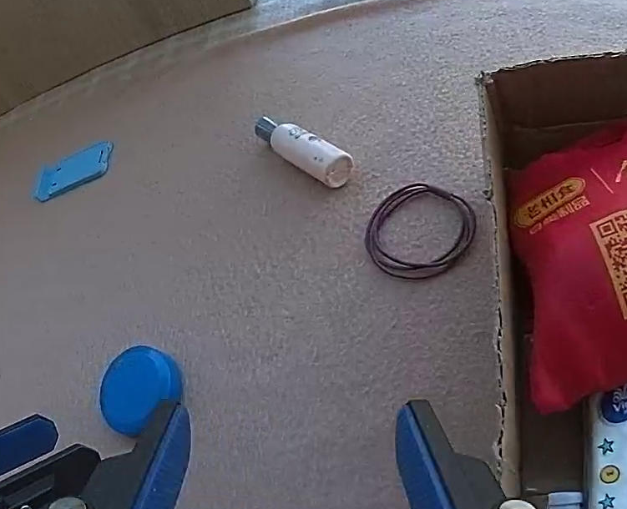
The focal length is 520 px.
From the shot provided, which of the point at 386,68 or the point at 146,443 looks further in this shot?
the point at 386,68

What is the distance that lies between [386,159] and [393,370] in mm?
117

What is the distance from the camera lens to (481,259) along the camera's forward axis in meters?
0.23

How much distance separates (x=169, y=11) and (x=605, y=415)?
1.501 feet

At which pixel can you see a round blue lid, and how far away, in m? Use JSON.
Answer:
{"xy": [139, 388], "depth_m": 0.249}

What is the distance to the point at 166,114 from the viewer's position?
38.0 centimetres

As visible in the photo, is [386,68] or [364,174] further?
[386,68]

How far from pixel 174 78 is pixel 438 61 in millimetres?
222

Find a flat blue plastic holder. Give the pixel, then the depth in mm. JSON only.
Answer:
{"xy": [73, 183], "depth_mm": 382}

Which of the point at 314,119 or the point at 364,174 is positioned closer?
the point at 364,174

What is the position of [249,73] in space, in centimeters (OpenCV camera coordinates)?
(-4.7, -13.4, 36.4)

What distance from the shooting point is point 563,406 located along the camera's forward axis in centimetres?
14.7

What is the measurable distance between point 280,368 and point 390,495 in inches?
3.17

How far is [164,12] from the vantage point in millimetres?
430

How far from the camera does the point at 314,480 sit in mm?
208

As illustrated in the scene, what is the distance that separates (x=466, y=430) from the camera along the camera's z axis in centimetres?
19.5

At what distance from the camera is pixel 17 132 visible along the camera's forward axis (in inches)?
19.68

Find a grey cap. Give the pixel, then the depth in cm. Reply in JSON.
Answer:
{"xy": [265, 128], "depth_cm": 30.4}

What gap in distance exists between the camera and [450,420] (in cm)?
19.9

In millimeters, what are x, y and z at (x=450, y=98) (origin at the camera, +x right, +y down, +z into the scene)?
(79, -90, 281)

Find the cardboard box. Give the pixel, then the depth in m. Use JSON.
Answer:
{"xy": [498, 234], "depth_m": 0.161}
